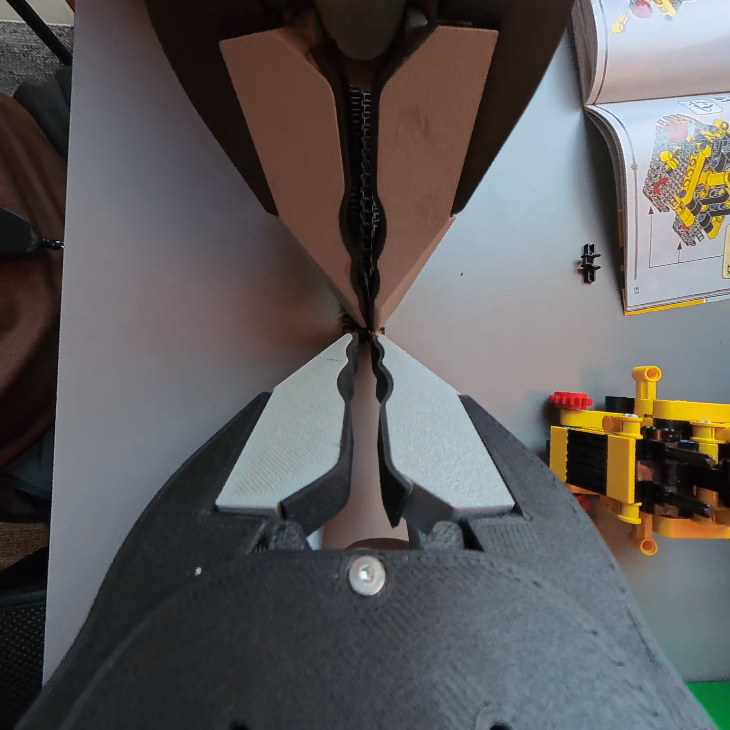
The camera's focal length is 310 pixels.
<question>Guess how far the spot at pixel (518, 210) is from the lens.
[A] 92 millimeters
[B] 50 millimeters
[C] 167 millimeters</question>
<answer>[C]</answer>
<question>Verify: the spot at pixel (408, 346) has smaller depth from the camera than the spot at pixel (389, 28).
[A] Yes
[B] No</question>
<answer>[B]</answer>
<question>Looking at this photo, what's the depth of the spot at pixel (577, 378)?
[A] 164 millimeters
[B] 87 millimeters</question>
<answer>[A]</answer>
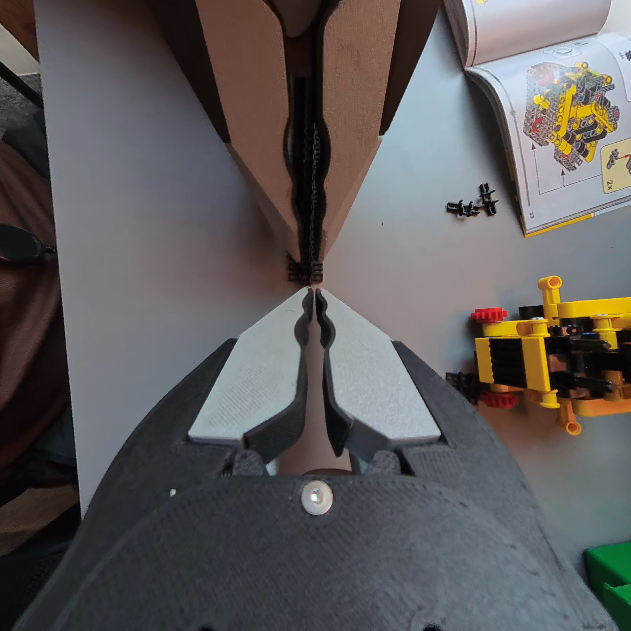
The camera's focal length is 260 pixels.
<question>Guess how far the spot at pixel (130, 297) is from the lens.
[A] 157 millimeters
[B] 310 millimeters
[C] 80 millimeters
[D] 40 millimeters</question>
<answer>[A]</answer>
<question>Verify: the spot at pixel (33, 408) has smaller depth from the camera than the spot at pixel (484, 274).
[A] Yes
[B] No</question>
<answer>[B]</answer>
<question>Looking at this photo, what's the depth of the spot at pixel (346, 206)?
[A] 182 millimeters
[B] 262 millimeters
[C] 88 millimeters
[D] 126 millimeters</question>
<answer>[D]</answer>
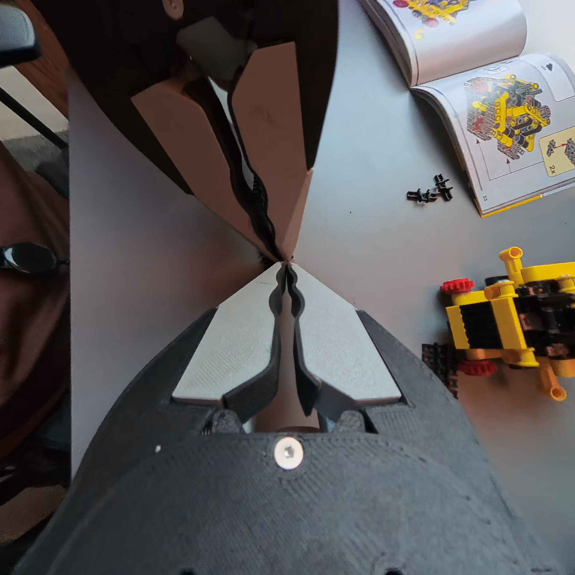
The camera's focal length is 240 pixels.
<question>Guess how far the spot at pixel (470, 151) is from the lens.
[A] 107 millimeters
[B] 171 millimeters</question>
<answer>[B]</answer>
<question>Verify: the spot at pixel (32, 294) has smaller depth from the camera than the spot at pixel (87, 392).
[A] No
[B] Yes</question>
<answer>[A]</answer>
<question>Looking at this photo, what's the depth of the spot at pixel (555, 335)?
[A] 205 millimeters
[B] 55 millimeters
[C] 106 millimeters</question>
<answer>[C]</answer>
